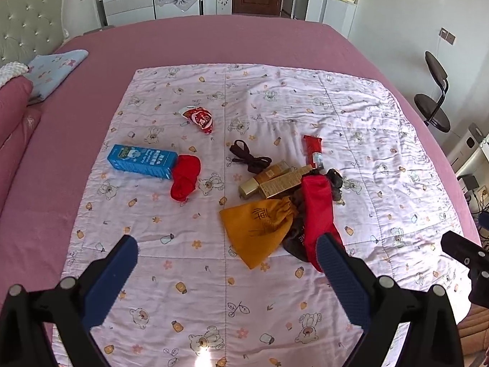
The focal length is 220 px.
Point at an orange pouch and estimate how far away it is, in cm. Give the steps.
Pixel: (259, 228)
Edges: (230, 242), (293, 217)
Size in the image = sqrt((293 - 230)^2 + (242 - 217)^2) = 68 px
Actual size: about 12.5 cm
Distance = focal length * actual size / size in the image = 220 * 12.5 / 68 = 40.4 cm
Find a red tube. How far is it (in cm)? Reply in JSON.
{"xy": [313, 149], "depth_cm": 50.8}
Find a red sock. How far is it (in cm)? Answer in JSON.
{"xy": [186, 178], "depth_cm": 44.0}
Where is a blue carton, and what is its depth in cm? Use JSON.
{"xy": [143, 162], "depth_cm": 46.0}
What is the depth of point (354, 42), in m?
2.152
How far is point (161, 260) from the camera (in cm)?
37.8
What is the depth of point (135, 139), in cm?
55.7
